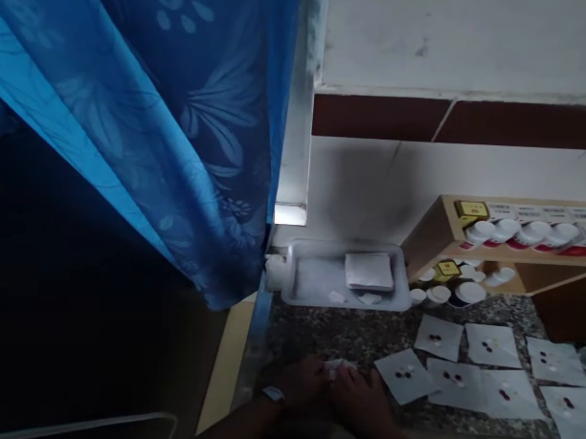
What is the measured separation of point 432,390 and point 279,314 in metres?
0.342

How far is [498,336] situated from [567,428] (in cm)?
20.1

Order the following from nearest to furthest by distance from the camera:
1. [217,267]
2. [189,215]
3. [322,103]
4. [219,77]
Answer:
[219,77]
[322,103]
[189,215]
[217,267]

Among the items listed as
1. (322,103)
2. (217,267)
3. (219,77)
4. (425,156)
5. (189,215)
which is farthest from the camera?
(217,267)

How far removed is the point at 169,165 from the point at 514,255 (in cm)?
57.8

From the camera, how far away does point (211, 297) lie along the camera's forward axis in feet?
2.597

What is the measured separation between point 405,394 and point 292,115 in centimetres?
68.2

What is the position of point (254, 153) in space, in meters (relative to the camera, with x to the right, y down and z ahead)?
(-0.041, -0.096, 0.335)

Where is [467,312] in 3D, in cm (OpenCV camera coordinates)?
(38.4, 27.3, 65.1)

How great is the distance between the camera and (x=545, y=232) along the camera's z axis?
45.9 centimetres

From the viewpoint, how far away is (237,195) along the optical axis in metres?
0.399

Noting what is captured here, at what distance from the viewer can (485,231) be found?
0.466 m

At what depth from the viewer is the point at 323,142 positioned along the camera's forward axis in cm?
43.8

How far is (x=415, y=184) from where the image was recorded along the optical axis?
0.501m

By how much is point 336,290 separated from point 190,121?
1.882ft

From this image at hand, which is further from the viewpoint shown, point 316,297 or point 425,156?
point 316,297

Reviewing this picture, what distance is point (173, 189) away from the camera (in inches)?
17.09

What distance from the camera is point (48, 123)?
1.157ft

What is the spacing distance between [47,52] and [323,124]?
10.79 inches

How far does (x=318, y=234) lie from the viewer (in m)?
0.688

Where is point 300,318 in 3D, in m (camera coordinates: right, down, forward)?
(0.016, 0.288, 0.654)

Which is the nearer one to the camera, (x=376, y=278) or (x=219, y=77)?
(x=219, y=77)

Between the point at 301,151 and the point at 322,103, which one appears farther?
the point at 301,151
